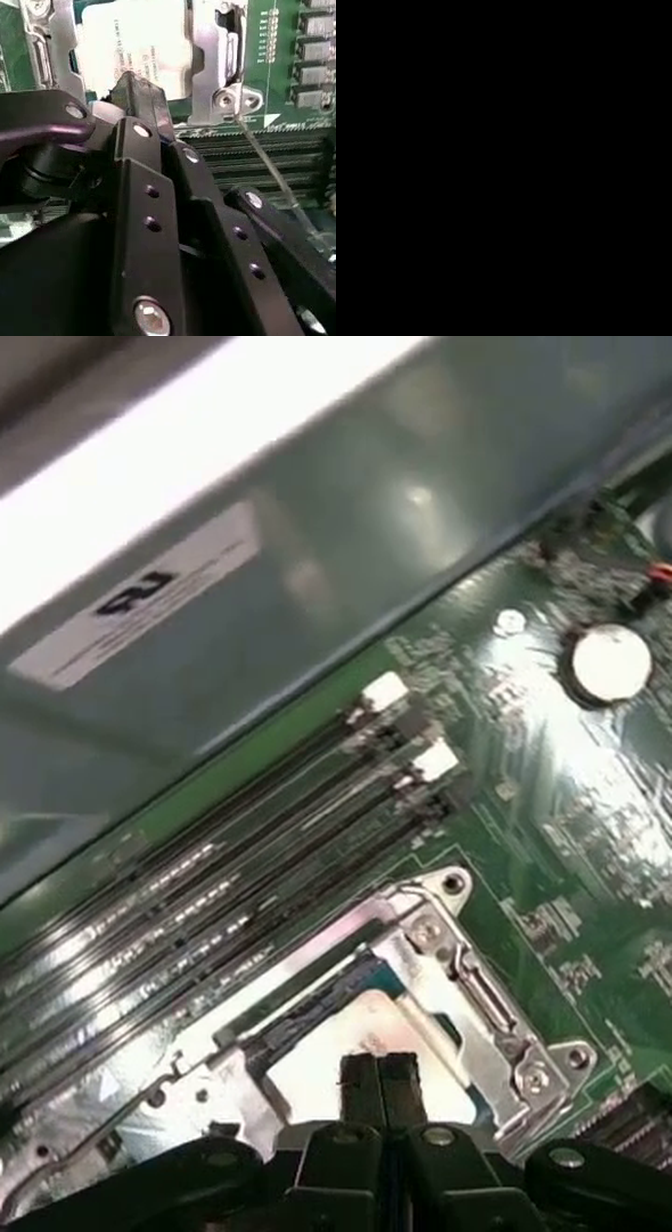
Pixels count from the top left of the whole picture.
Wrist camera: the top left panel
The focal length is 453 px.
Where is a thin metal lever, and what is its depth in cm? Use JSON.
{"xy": [268, 163], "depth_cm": 20.6}
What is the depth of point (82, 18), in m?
0.17
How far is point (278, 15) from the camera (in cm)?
17.3
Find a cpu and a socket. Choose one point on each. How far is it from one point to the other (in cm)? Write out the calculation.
Cpu: at (133, 42), depth: about 17.2 cm
Socket: at (54, 30), depth: about 17.1 cm
Difference across the image: about 3.1 cm
Depth difference = 17.2 - 17.1 = 0.1 cm
Total distance = sqrt(difference across the image^2 + depth difference^2) = sqrt(3.1^2 + 0.1^2) = 3.1 cm
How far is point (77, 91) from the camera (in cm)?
18.5
